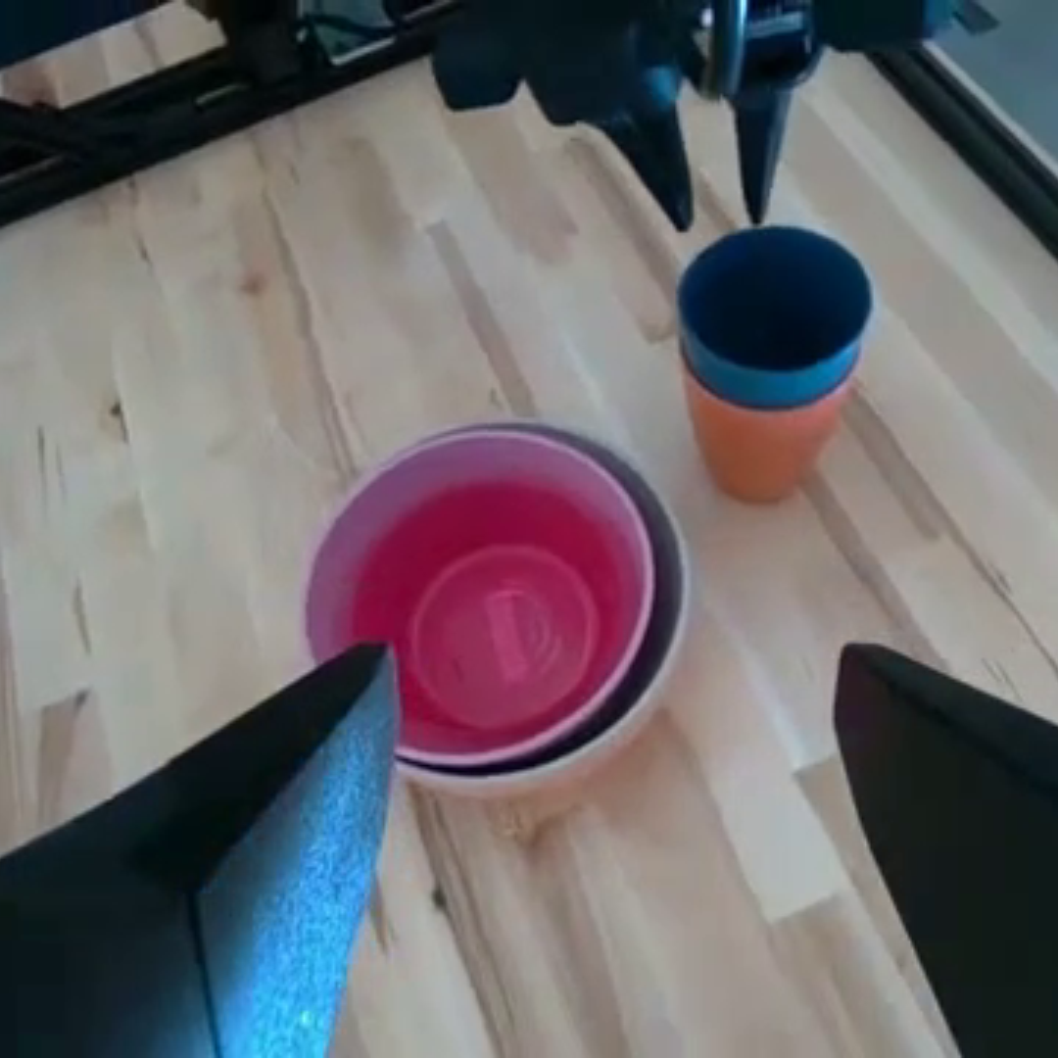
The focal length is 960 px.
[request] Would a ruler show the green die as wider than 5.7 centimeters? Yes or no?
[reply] No green die in view, so I can't say.
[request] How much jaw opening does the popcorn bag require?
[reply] I can't see the popcorn bag here.
